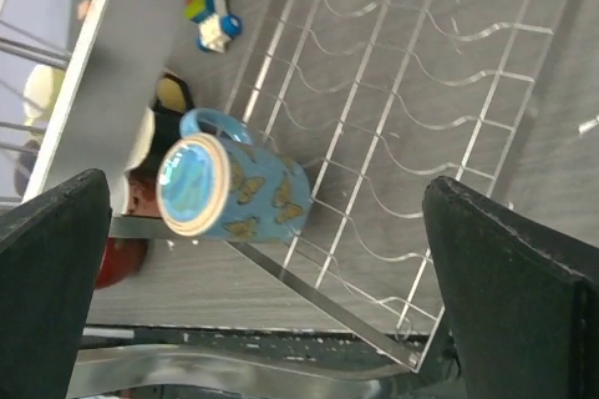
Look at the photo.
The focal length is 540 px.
**Question:** Should the handle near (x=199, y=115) be slid right or left to be centred horizontally, assuming the camera doesn't move?
**Answer:** Right

**Question:** Check this for me: is the blue mug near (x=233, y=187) narrower than 70 mm?
**Answer:** No

**Question:** Considering only the image's vertical axis, to reach the blue mug, which way does the handle need to move?
**Answer:** Down

